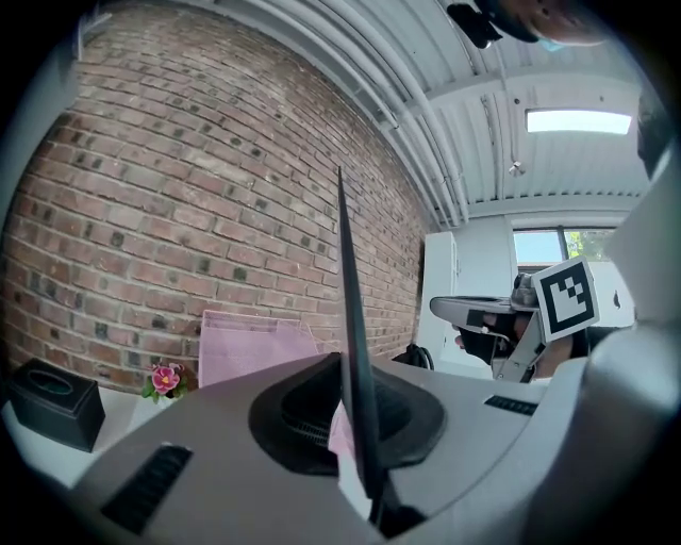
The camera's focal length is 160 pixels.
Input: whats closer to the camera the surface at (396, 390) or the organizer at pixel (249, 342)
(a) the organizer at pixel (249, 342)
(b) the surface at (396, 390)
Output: b
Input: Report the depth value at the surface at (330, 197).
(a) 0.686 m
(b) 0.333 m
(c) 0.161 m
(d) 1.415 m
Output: a
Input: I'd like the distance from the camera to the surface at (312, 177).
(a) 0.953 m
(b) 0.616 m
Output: b
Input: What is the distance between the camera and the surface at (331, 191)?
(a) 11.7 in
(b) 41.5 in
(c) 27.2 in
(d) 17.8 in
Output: c
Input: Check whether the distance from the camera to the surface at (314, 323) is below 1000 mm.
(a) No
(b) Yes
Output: b
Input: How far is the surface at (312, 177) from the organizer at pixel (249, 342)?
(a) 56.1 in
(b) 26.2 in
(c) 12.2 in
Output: b
